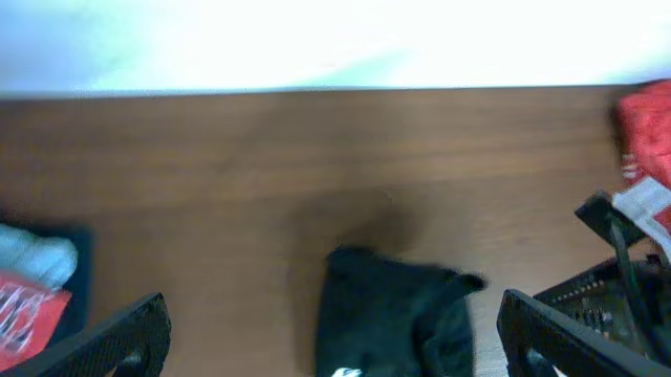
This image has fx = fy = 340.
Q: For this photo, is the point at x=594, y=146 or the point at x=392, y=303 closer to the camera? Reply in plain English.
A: The point at x=392, y=303 is the nearer one.
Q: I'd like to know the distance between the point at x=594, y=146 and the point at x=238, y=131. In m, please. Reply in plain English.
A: Approximately 0.556m.
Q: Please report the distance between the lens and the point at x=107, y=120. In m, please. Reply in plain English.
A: I'd estimate 0.404m.
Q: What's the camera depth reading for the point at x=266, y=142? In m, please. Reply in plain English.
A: It's about 0.436m away.
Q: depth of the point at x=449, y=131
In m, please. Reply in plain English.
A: It's about 0.497m away.
